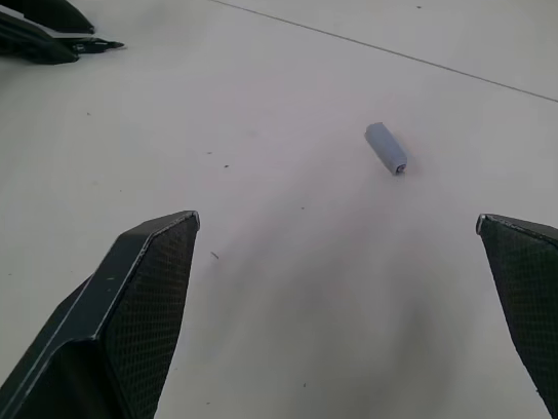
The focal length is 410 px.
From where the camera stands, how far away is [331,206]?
0.197 metres

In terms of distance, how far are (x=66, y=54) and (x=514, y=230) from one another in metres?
0.309

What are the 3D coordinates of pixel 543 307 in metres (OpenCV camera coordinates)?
(0.050, 0.019, 0.076)

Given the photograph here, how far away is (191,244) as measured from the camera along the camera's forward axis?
0.099 meters

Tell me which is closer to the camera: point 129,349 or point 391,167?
point 129,349

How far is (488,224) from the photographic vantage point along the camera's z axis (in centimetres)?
9.8

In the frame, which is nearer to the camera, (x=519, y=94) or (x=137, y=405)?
(x=137, y=405)

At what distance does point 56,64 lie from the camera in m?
0.292

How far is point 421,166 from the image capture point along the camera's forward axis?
0.691 feet

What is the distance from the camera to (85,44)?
29.4 cm

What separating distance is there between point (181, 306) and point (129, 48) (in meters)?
0.268

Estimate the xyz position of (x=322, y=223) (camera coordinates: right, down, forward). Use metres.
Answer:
(0.021, 0.007, 0.192)

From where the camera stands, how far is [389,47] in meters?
0.274

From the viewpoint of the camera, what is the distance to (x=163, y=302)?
7.8 cm

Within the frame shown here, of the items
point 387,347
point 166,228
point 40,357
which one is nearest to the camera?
point 40,357

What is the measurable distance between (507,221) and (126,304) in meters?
0.082

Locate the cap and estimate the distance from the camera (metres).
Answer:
(386, 147), 0.210 metres

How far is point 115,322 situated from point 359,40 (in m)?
0.270
